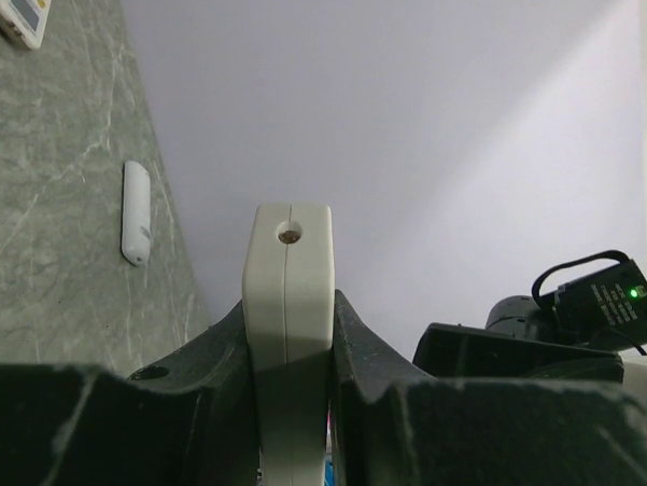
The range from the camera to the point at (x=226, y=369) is 8 cm.
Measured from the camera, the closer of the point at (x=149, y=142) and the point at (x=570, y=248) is the point at (x=149, y=142).
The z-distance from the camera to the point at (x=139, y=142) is 62 cm.
